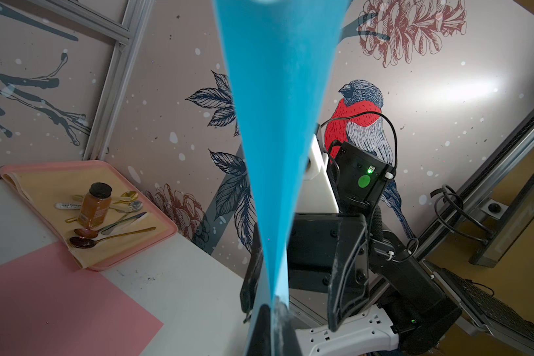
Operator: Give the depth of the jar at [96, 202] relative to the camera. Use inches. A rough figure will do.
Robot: 21 inches.
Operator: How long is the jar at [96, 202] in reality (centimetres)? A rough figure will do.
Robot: 11 centimetres.
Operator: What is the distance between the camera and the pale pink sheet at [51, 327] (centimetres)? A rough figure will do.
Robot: 37 centimetres.
